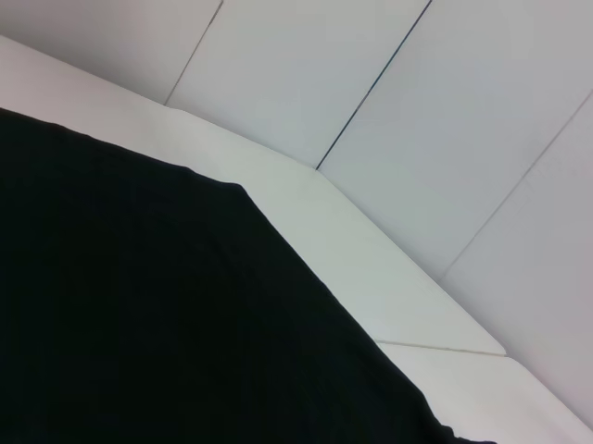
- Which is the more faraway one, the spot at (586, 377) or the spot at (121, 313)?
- the spot at (586, 377)
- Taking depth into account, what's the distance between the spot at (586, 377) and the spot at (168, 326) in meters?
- approximately 0.684 m
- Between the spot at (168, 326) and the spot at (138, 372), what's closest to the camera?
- the spot at (138, 372)
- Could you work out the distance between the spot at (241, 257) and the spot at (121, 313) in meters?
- approximately 0.206 m
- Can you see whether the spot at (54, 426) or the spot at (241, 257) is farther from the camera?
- the spot at (241, 257)
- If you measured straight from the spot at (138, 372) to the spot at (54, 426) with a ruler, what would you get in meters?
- approximately 0.076 m
